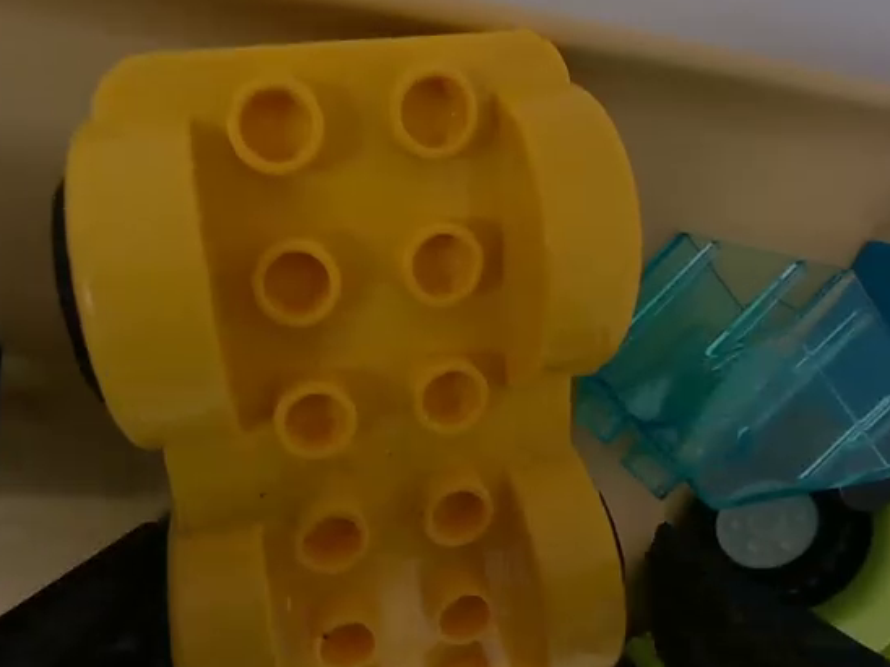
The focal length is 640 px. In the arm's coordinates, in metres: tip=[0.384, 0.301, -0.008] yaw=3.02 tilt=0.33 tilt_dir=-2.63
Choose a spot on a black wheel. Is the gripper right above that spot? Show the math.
Black wheel: at (770, 533)
Going straight down, the gripper lands at: (408, 560)
Error right in the picture ≈ 0.057 m
Error up in the picture ≈ 0.000 m
Picture right, in the arm's axes = (cos(yaw), sin(yaw)) = (cos(3.02), sin(3.02)) = (-0.993, 0.121)
Picture up, in the arm's axes = (-sin(yaw), cos(yaw)) = (-0.121, -0.993)
Move = error right · picture right + error up · picture up = 0.057 · (-0.993, 0.121) + 0.000 · (-0.121, -0.993) = (-0.057, 0.007) m
Goal = tip + move = (0.384, 0.301) + (-0.057, 0.007) = (0.327, 0.308) m
Length of the move = √((-0.057)² + 0.007²) = 0.057 m
Lined up (within 0.02 m)? 0.057 ≥ 0.02, so no
